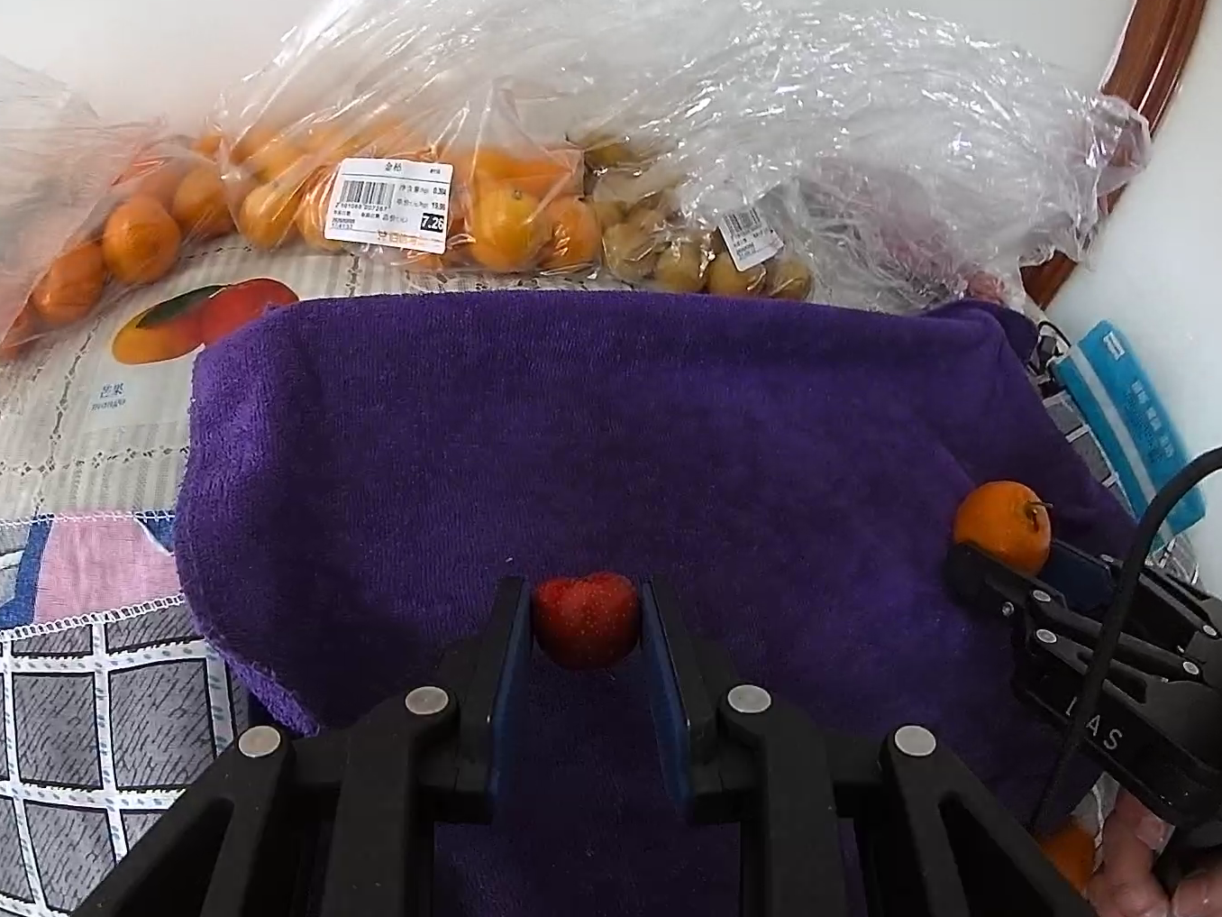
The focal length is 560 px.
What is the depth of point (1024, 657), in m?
0.11
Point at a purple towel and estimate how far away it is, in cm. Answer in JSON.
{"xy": [594, 424], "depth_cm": 17.7}
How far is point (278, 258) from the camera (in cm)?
20.6
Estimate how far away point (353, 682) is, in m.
0.11
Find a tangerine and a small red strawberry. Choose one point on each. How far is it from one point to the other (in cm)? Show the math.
Tangerine: pixel (1002, 532), depth ~ 15.6 cm
Small red strawberry: pixel (585, 622), depth ~ 11.1 cm
Offset in the image plane ~ 14.9 cm
Depth offset = 15.6 - 11.1 = 4.5 cm
Straight-line distance = sqrt(offset in the image plane**2 + depth offset**2) = sqrt(14.9**2 + 4.5**2) = 15.6 cm
